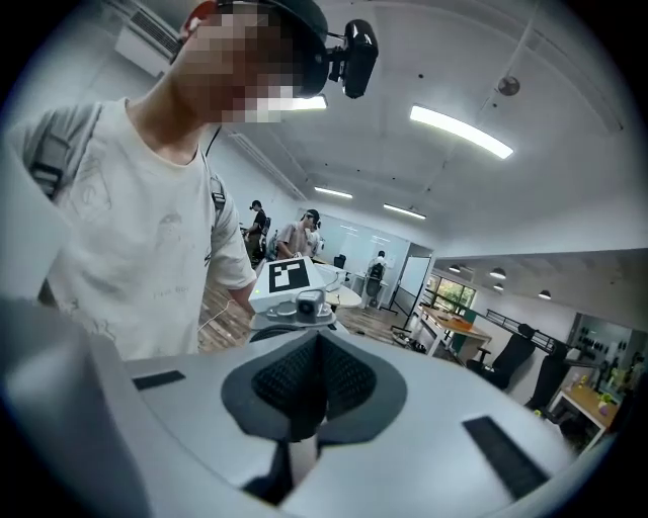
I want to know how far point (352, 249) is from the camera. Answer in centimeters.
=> The depth is 448 centimeters.
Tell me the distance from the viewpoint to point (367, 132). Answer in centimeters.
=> Approximately 237 centimeters.
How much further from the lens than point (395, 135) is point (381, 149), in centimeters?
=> The gap is 52 centimeters.
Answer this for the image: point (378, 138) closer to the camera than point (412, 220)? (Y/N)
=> Y
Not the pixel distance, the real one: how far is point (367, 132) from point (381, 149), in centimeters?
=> About 53 centimeters, straight-line.
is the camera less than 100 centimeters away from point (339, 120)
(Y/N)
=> N
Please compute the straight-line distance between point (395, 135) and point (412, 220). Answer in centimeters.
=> It's about 306 centimeters.
